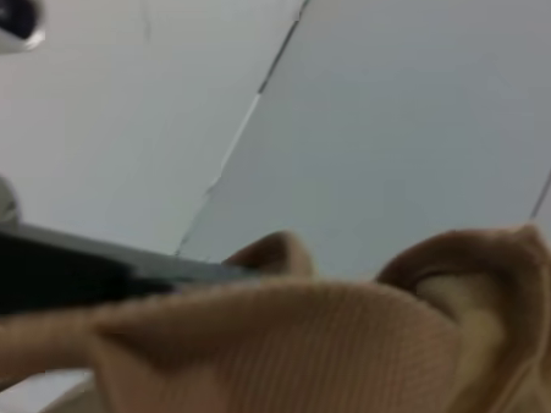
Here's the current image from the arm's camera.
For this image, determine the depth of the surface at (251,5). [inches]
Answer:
roughly 34.3 in
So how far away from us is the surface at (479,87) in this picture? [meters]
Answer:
roughly 0.694 m
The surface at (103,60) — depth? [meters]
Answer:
roughly 0.771 m
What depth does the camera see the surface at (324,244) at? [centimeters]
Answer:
roughly 72.9 cm
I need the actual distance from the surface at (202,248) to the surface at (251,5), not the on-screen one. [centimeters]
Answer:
roughly 28.7 cm
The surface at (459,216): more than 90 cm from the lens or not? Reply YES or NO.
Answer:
NO
